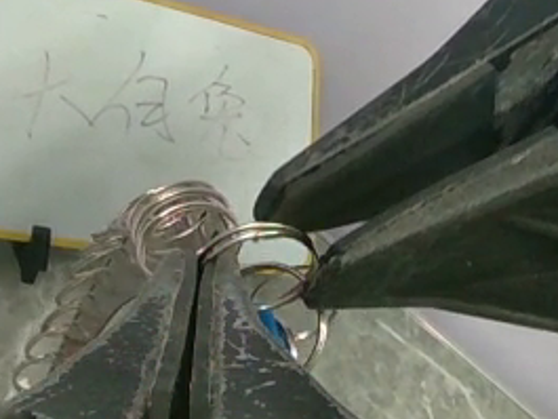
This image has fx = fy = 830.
1. Say the depth of the spot at (224, 251). [cm] No need to be exact. Say it as you would aloud.
Fourteen centimetres
2. Estimate the distance that separates the spot at (479, 125) and the spot at (268, 156). [cm] No need to be exact. Say it as you would aloud.
Fifty-four centimetres
3. When you look at this picture and think about how far things are from the camera, which would you say is nearer, the spot at (70, 83) or the spot at (464, 173)?
The spot at (464, 173)
4. please estimate depth for the spot at (325, 283)
[cm] No need to be exact. Say it as you would aloud.
Fourteen centimetres
5. Depth to the spot at (222, 190), please. [cm] No need to be exact. Say it as you would aloud.
Sixty-seven centimetres
6. what depth is the spot at (268, 156) at
[cm] No need to be exact. Say it as you would aloud.
Seventy centimetres
